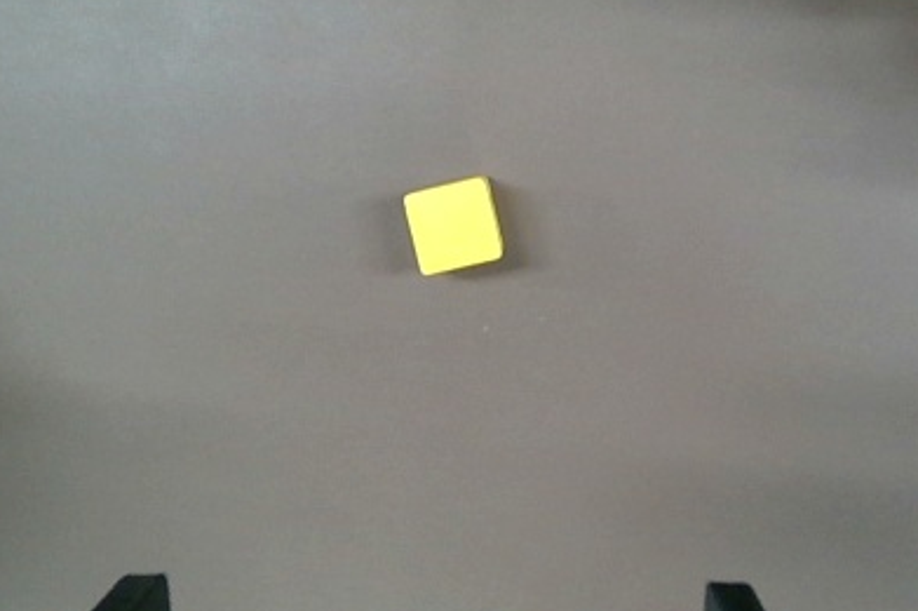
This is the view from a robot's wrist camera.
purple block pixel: purple block not found
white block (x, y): no white block visible
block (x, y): <454, 226>
